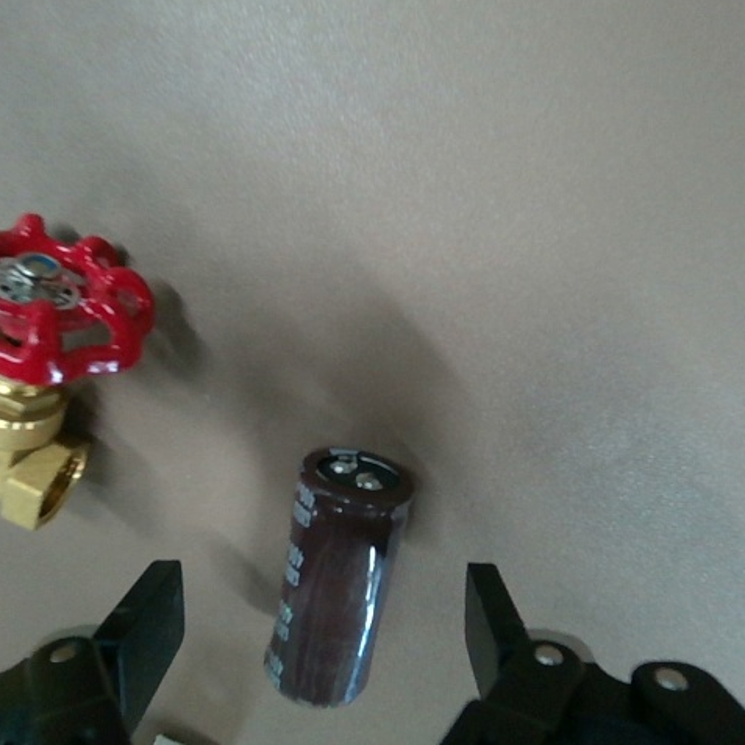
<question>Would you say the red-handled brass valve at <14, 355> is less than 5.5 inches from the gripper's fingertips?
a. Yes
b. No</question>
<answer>a</answer>
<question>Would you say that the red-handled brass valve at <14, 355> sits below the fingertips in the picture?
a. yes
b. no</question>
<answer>b</answer>
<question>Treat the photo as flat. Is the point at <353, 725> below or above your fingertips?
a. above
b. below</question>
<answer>b</answer>
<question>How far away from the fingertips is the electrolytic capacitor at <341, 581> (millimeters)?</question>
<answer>19 millimeters</answer>
